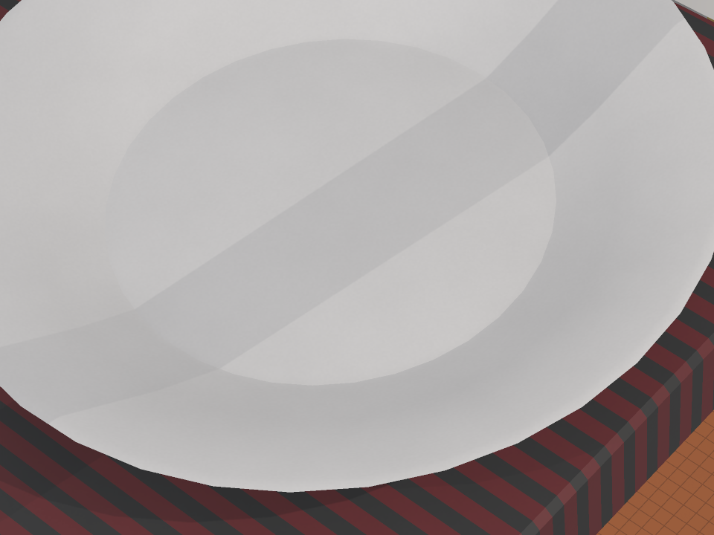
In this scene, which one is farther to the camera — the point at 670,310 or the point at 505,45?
the point at 505,45

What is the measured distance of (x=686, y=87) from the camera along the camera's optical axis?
63.0cm

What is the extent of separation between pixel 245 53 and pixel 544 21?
0.259 ft

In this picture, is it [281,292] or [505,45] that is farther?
[505,45]

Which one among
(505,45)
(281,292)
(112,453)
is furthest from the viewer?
(505,45)

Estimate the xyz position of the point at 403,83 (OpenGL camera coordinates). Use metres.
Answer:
(0.012, 0.048, -0.661)

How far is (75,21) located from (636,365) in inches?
6.92

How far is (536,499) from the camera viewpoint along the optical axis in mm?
582

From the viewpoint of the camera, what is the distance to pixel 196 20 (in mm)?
674

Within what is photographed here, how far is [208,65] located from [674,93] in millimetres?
124

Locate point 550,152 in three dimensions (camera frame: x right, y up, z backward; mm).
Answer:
(49, 29, -642)

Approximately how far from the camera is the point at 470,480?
58.7 centimetres

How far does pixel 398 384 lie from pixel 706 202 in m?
0.085

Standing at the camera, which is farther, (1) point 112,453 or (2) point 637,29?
(2) point 637,29

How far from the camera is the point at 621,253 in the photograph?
0.609 metres

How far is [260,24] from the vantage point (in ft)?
2.215

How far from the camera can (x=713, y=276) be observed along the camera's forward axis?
618mm

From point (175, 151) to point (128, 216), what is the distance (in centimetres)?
2.3

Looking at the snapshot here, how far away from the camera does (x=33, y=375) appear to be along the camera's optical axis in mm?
592

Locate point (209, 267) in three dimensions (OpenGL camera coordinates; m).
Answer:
(-0.036, 0.000, -0.628)

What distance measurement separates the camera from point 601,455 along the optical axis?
1.933 feet

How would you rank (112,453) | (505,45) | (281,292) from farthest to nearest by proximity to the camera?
(505,45) > (281,292) > (112,453)

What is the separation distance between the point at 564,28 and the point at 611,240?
7.0cm
